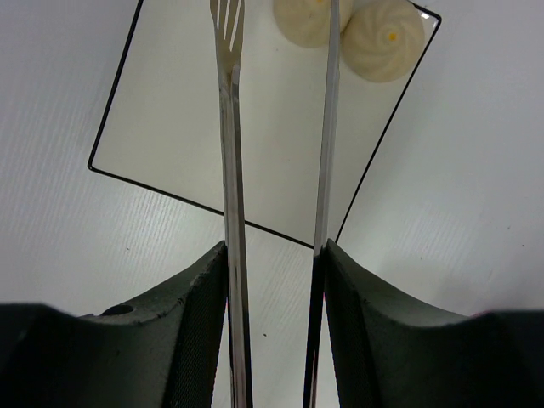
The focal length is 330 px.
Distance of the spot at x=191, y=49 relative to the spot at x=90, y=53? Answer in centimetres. 7.7
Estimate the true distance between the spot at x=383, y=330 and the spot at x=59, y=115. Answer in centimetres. 29.4
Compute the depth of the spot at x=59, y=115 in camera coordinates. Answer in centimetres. 26.3
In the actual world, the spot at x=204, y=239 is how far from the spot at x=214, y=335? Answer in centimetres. 19.6
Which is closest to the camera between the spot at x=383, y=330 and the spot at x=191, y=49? spot at x=383, y=330
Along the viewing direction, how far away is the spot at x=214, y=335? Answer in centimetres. 11.3
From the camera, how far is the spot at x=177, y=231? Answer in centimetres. 30.0
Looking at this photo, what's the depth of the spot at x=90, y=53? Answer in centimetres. 25.4
